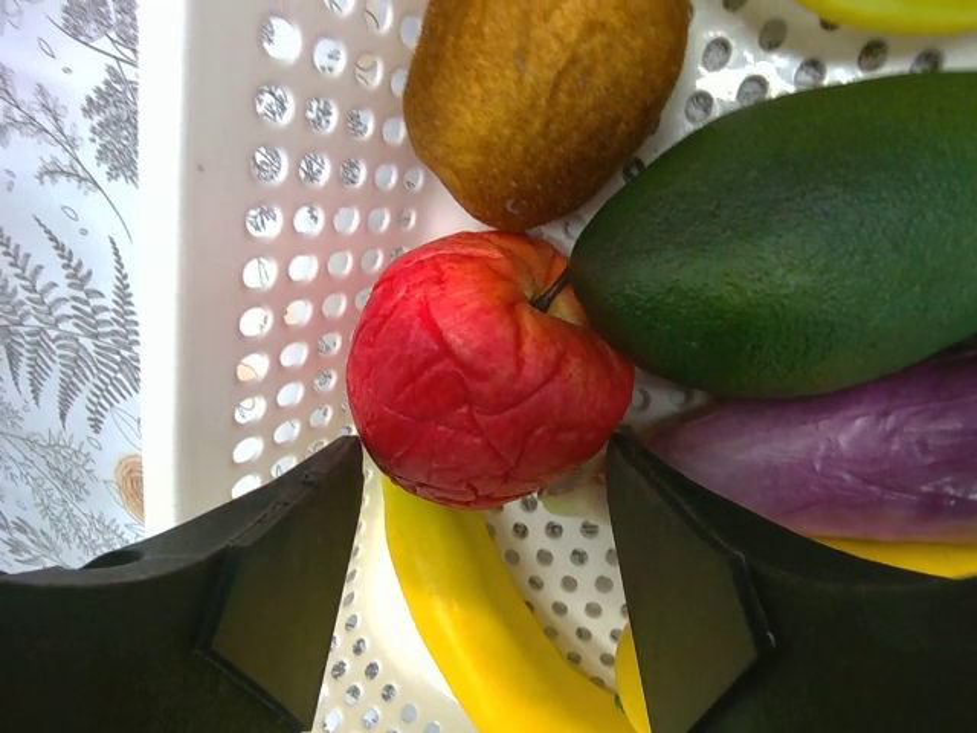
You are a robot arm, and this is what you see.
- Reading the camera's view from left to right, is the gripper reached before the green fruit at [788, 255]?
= yes
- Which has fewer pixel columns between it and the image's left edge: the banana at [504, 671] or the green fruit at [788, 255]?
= the banana
